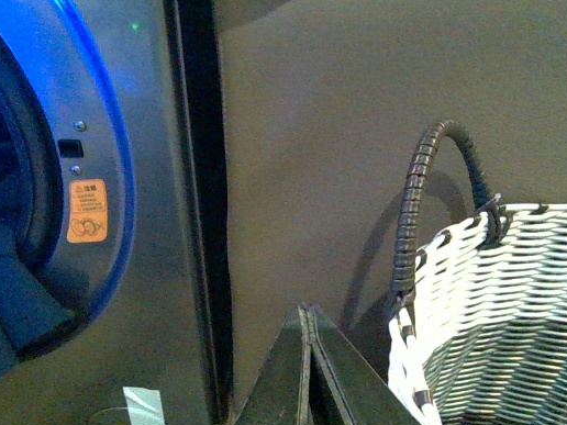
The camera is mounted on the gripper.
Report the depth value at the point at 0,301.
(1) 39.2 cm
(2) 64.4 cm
1
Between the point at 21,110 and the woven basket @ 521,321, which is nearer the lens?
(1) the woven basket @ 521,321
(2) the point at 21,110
2
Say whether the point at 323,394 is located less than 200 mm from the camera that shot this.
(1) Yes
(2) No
1
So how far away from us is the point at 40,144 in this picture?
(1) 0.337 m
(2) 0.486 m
1
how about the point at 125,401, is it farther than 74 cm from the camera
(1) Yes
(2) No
2
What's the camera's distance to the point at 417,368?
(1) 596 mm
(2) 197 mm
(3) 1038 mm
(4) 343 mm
2
